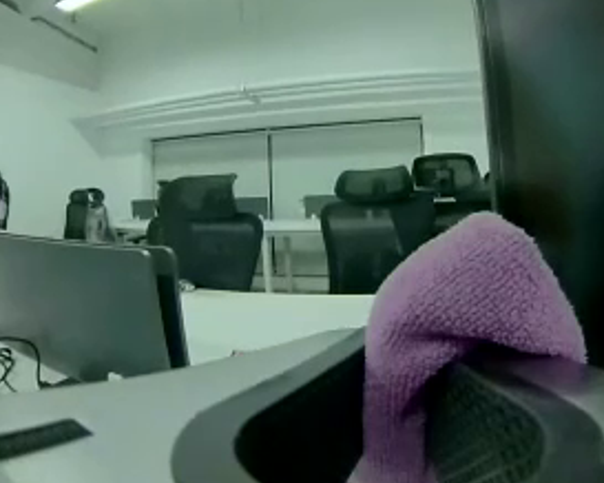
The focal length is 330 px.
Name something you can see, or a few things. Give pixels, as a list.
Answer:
- purple cloth (443,333)

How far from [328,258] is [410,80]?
6.506 ft

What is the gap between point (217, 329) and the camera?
2.907ft

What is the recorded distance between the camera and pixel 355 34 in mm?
3000

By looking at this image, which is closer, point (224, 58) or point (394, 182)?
point (394, 182)

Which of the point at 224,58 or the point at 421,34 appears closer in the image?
the point at 421,34

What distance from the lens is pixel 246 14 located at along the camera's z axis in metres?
3.373

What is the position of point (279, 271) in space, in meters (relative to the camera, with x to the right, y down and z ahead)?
(-0.255, 0.342, 3.987)

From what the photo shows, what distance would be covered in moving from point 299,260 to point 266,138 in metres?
1.466

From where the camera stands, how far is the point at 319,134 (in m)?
3.665

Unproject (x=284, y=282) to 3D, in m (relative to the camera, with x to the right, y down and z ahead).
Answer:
(-0.206, 0.469, 3.988)

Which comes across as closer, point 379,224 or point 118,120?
point 379,224

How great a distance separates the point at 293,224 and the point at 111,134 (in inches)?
126.64

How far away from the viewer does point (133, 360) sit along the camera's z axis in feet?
1.730

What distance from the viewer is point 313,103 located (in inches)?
131.45

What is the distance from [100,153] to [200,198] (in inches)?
170.54

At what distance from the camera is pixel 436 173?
1.357 meters

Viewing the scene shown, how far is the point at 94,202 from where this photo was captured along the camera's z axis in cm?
354.9
